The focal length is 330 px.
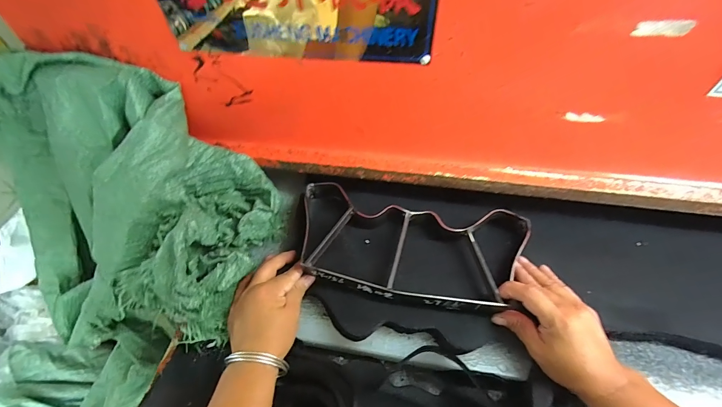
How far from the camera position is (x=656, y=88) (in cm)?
33.8

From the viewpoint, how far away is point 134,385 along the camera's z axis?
50.5 cm

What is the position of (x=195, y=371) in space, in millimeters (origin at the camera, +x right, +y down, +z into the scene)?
(-202, 205, 403)

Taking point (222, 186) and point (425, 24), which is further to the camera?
point (222, 186)

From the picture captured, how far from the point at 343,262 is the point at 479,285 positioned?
0.175m

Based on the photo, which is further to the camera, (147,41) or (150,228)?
(150,228)

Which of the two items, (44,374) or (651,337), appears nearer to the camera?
(651,337)

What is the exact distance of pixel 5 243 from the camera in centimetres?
76.1

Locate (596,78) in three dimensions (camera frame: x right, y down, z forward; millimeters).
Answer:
(256, -135, 359)

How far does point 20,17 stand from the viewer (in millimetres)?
373

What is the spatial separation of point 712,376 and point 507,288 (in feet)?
0.818

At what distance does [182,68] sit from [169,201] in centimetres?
15.9

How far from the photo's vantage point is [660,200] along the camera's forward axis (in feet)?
1.331

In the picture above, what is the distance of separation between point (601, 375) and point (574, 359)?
0.024 metres

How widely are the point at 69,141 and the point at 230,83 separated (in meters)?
0.206

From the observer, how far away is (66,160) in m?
0.410

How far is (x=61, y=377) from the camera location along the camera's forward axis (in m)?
0.856

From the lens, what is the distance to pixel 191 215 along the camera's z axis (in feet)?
1.247

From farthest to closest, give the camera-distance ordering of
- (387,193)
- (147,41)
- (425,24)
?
(387,193), (147,41), (425,24)

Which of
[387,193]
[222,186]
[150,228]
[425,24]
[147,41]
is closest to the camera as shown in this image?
[425,24]

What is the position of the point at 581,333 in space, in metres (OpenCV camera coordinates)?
(0.217, 0.127, 0.325)

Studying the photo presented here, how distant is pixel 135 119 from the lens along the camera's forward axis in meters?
0.390

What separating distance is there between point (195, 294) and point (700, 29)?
21.79 inches
